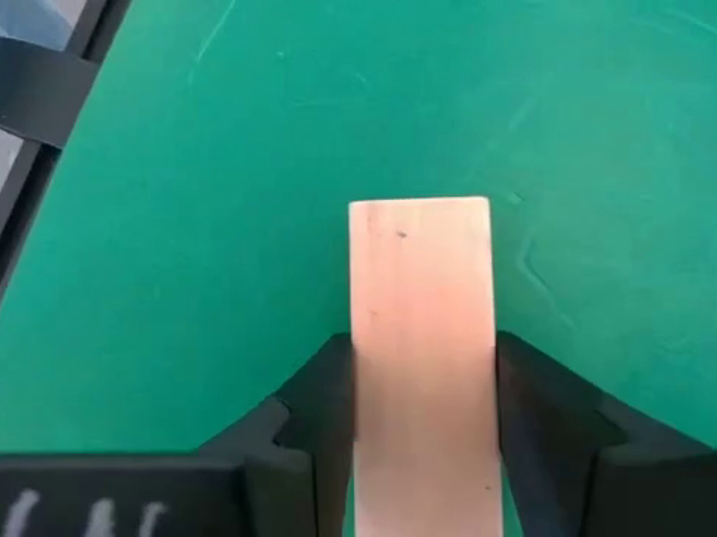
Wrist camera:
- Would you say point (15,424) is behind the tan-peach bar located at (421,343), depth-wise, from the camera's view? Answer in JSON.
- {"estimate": true}
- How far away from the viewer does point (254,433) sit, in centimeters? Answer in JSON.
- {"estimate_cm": 6.3}
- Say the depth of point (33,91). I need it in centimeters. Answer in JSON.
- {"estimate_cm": 12.6}
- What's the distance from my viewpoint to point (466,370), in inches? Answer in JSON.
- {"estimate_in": 3.6}
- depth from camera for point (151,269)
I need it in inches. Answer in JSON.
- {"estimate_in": 4.6}
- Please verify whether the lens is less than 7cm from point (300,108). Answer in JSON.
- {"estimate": false}
